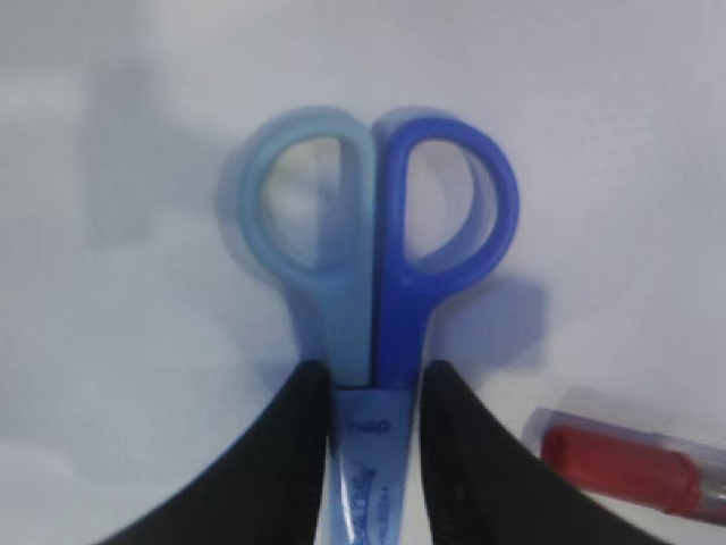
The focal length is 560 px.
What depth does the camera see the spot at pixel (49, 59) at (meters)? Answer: 0.10 m.
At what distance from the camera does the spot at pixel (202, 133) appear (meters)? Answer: 0.11 m.
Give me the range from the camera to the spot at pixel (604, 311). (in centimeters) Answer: 12 cm.
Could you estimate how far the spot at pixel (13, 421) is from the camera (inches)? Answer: 5 in.
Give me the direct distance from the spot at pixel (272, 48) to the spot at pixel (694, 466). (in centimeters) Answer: 13 cm.
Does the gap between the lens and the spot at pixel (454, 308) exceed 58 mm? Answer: Yes.
